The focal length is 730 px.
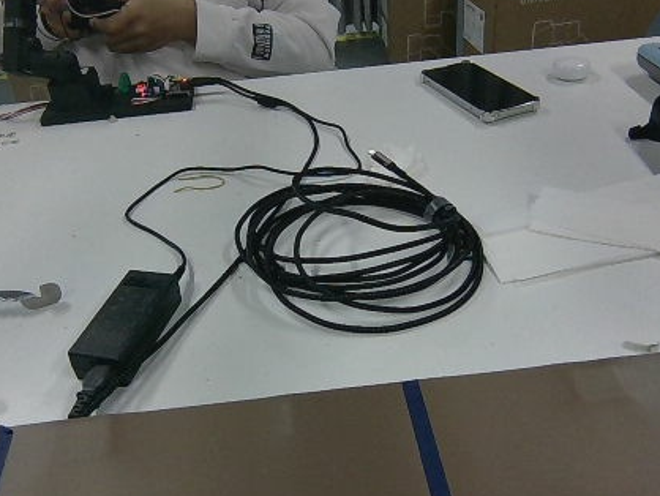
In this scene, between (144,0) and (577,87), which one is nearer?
(577,87)

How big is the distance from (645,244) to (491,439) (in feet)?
1.097

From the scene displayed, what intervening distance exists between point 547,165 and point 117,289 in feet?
1.494

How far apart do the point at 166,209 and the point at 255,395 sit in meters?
0.291

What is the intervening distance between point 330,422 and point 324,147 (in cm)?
48.3

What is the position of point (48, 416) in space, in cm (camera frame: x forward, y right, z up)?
(53.3, -20.6, -12.3)

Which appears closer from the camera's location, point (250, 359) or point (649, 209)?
point (250, 359)

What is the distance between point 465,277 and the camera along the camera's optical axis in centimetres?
63.0

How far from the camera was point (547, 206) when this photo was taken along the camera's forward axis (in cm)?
71.0

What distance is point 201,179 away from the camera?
807mm

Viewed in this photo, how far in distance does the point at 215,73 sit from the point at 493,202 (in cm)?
64.0

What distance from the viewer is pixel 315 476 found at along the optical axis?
1.257 ft

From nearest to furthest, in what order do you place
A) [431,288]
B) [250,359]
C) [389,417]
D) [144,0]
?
[389,417]
[250,359]
[431,288]
[144,0]

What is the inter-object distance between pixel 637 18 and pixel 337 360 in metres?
2.340

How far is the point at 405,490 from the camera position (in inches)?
14.66

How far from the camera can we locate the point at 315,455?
394 mm

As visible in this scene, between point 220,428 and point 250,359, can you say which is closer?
point 220,428

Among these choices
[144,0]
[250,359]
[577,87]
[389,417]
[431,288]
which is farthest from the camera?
[144,0]

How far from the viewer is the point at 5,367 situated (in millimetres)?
579

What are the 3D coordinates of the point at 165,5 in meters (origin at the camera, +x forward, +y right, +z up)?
(1.122, -0.251, 0.368)

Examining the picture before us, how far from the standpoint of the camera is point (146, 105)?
0.957m

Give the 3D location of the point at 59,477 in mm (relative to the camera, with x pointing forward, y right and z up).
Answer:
(393, -146, -124)

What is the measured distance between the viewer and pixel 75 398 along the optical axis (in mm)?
545
